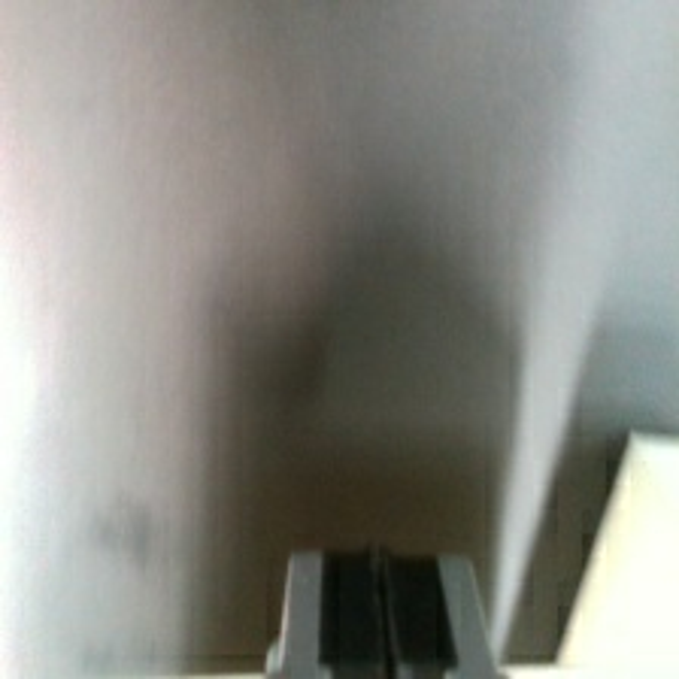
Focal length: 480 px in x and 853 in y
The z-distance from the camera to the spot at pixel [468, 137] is 9.4 centimetres.
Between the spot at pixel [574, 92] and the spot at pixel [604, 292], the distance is 2.7 centimetres.
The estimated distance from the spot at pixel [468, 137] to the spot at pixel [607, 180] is 3.0 centimetres.
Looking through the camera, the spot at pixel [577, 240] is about 10.1 centimetres away.
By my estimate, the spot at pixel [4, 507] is 10.9 centimetres from the camera.
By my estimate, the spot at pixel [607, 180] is 9.8 centimetres from the camera.
